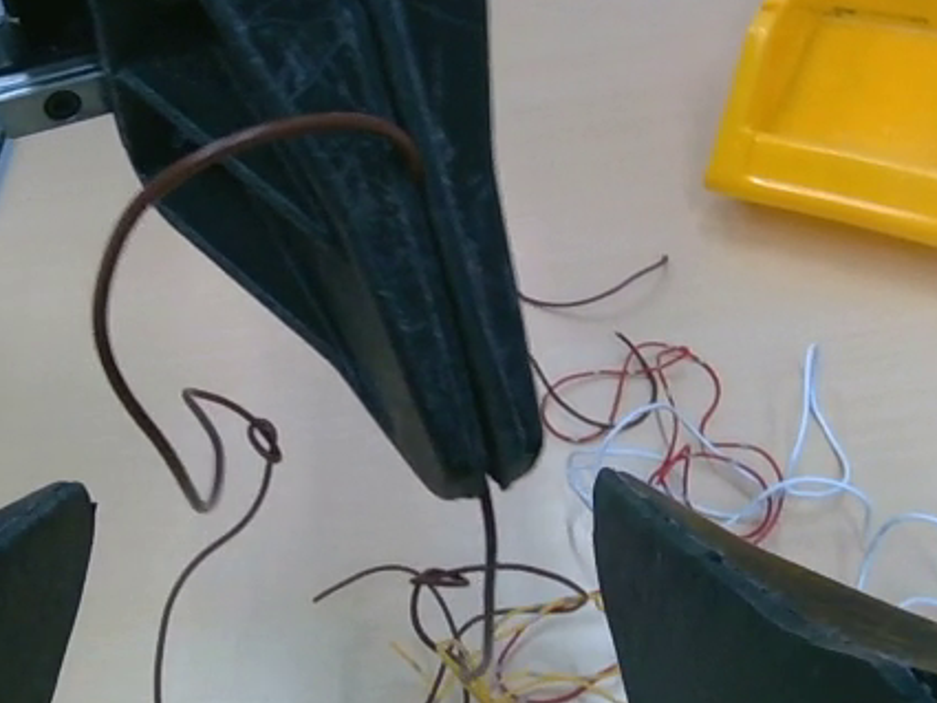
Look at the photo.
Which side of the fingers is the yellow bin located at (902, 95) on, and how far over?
Right: 26.3 centimeters.

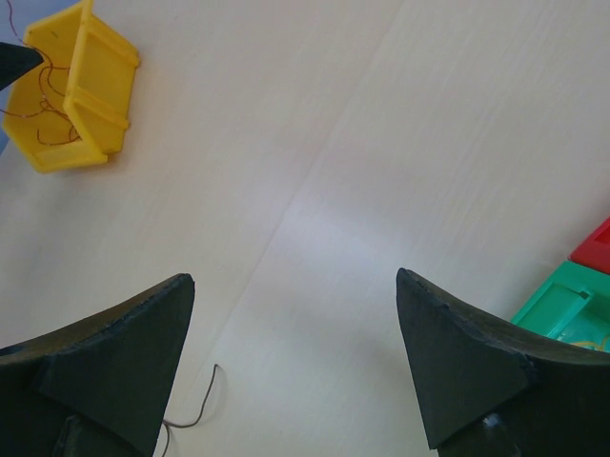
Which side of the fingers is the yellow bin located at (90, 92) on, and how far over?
Left: 22.9 centimeters.

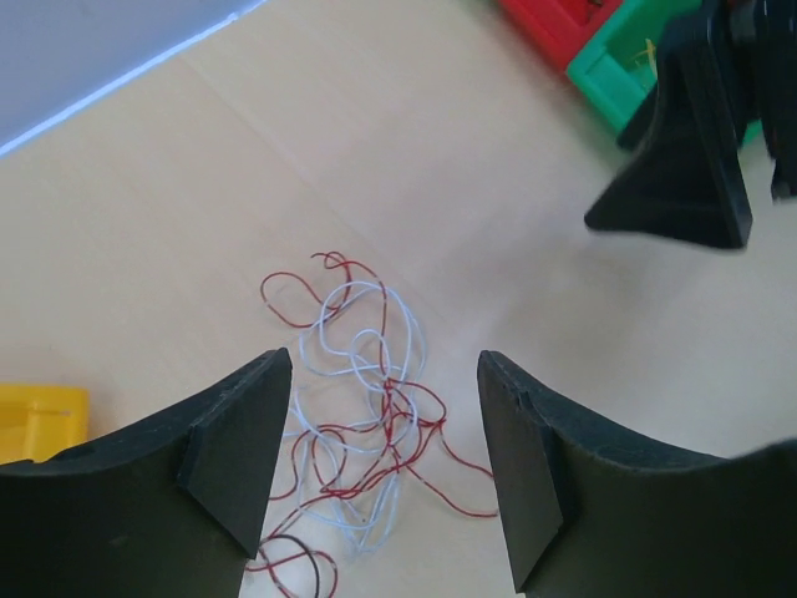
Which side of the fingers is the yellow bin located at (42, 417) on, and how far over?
Left: 19.2 centimeters.

